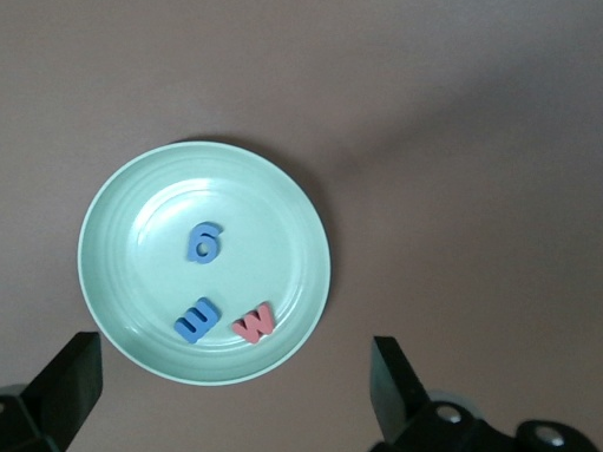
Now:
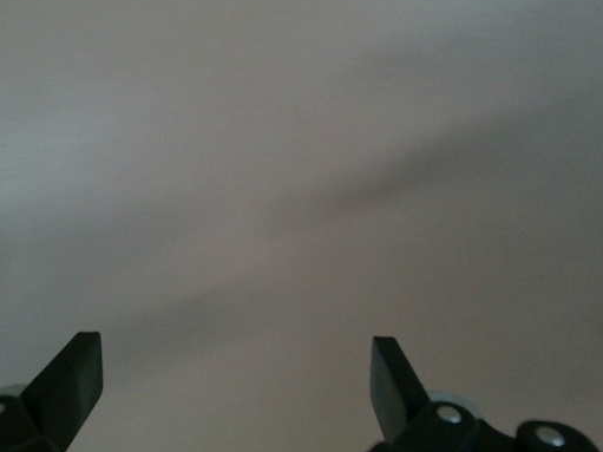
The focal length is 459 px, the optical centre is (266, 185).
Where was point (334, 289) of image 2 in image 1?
out of view
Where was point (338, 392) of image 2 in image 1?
out of view
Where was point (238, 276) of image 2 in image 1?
[589, 220]
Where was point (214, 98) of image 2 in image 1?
[563, 63]
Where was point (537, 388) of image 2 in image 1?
out of view
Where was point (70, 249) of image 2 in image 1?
[434, 215]
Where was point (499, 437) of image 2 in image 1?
on the gripper
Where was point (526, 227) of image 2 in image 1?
out of view
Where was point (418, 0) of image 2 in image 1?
out of view
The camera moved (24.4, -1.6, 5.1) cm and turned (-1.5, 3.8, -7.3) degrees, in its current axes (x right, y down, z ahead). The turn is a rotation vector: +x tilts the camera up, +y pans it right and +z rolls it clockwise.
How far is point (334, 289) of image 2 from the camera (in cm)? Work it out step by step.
Match in image 1: out of view, so can't triangulate
Depth ≈ 32.3 cm
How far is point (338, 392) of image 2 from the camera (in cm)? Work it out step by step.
Match in image 1: out of view, so can't triangulate
Depth ≈ 33.8 cm
